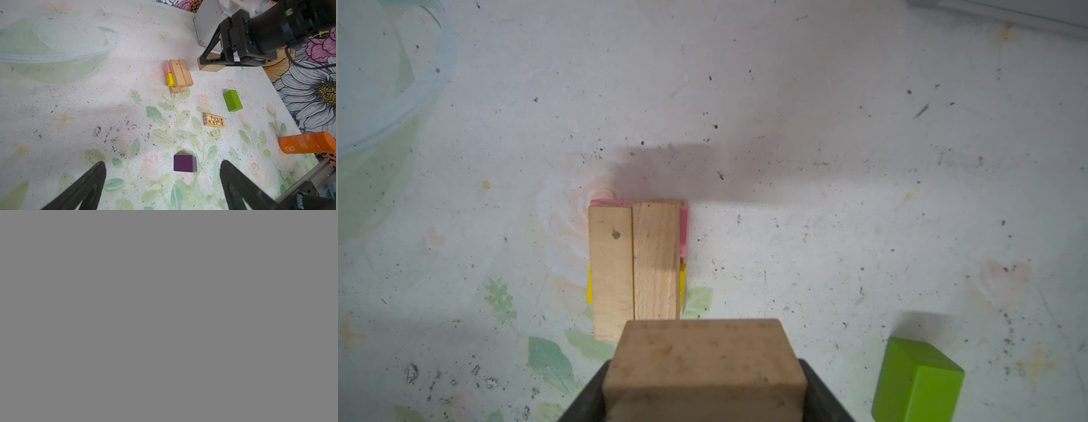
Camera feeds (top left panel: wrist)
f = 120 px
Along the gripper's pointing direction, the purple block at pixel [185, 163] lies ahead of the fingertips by 10 centimetres.
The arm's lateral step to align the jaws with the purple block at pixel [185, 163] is 5 centimetres to the right.
